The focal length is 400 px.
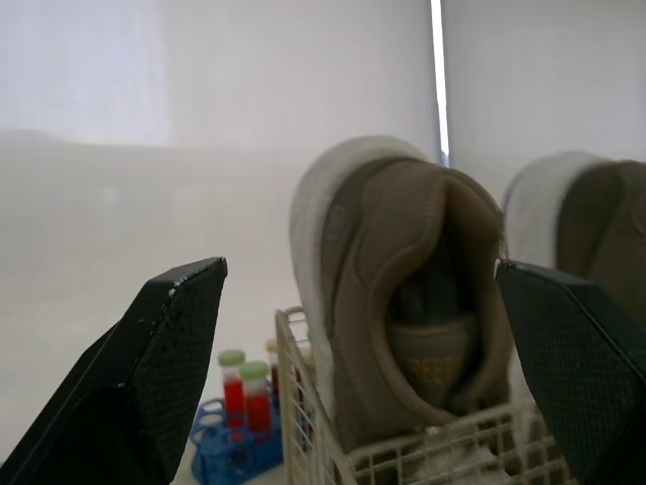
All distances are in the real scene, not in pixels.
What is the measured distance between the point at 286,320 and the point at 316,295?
65mm

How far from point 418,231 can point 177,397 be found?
0.314 feet

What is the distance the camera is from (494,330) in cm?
16.2

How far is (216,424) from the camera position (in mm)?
490

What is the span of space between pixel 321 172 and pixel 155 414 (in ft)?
0.495

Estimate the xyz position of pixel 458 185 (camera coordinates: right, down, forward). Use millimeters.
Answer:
(48, -20, 140)

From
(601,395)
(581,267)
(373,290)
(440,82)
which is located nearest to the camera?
(601,395)

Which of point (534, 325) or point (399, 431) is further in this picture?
point (399, 431)

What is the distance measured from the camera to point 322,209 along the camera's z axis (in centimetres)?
18.8

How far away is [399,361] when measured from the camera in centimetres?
16.3

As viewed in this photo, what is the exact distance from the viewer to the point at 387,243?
0.145 metres

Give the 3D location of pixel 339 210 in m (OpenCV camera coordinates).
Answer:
(0.007, -0.014, 0.176)

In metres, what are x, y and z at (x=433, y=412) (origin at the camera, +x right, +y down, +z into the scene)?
(0.041, 0.064, 0.150)

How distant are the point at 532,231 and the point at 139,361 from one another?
0.856ft

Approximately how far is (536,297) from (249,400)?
1.482ft

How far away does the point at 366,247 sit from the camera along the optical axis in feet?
0.508

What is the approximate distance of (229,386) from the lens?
493 millimetres

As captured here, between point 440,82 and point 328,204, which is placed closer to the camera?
point 328,204

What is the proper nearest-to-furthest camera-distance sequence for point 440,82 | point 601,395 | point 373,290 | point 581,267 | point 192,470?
point 601,395 → point 373,290 → point 581,267 → point 192,470 → point 440,82

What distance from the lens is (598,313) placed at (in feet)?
0.222

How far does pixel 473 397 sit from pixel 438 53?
3.312ft

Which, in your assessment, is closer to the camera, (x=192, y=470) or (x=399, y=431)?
(x=399, y=431)

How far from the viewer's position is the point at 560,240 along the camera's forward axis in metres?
0.242
